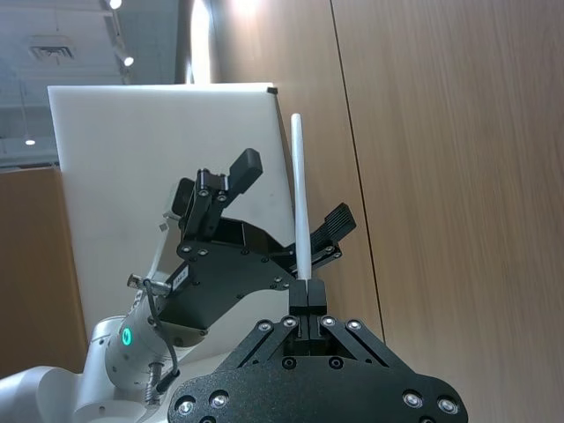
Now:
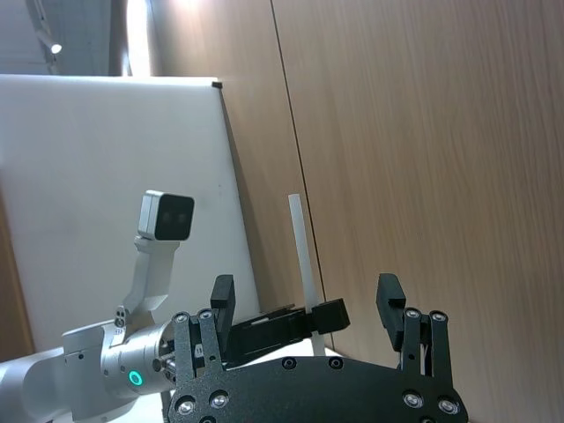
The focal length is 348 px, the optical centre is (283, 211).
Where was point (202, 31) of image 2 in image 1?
[259, 36]
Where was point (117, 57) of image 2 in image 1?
[182, 67]
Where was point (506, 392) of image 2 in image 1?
out of view
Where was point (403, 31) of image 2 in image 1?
[490, 18]
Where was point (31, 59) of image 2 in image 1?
[107, 72]
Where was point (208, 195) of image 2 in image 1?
[259, 204]
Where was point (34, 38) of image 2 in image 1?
[111, 52]
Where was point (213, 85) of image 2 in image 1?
[268, 90]
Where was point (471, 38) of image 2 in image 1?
out of view
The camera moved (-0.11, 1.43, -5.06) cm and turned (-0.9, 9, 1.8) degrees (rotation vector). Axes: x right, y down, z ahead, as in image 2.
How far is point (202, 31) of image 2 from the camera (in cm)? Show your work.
In image 1: (259, 36)
Lens distortion: small
Corrected for the turn = (259, 36) rotated by (0.9, -9, -1.8) degrees = (197, 26)
Parallax in x = 197 − 202 = -5 px, too small to triangulate
Estimated depth ≈ 102.3 cm
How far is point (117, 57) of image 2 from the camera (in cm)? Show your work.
In image 1: (182, 67)
Lens distortion: small
Corrected for the turn = (182, 67) rotated by (0.9, -9, -1.8) degrees = (113, 56)
Parallax in x = 113 − 117 = -4 px, too small to triangulate
Estimated depth ≈ 290.1 cm
